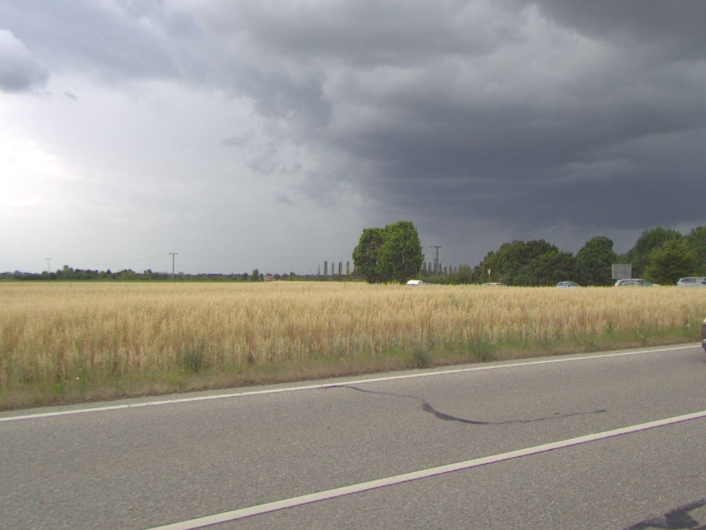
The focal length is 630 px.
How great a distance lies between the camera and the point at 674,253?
73921 mm

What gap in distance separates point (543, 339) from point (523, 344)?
0.74m

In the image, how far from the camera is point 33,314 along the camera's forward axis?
367 inches

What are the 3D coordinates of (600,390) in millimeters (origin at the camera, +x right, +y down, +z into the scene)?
(2966, 1448, 7706)

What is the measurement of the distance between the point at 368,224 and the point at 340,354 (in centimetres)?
6951

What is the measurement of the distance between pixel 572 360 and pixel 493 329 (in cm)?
222

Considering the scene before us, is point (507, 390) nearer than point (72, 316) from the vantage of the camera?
Yes

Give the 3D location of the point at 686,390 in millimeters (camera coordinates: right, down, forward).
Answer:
(4051, 1466, 7829)

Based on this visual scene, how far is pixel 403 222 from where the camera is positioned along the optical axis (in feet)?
245

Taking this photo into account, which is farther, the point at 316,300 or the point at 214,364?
the point at 316,300

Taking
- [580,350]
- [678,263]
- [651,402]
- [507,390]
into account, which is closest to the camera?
[651,402]

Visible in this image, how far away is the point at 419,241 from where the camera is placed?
242ft

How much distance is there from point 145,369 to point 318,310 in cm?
392

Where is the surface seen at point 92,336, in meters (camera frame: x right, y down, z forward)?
(-3.77, 0.98, 9.03)

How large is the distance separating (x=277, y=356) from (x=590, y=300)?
932 centimetres

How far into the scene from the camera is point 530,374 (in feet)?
29.7

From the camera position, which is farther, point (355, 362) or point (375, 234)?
point (375, 234)

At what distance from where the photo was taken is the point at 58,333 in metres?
8.80

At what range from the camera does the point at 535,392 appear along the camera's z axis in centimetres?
759

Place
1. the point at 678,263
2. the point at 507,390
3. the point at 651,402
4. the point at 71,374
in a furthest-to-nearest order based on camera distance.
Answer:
the point at 678,263, the point at 71,374, the point at 507,390, the point at 651,402

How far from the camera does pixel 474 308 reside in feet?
45.0

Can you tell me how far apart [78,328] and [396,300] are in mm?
6503

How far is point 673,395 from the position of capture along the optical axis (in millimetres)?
7491
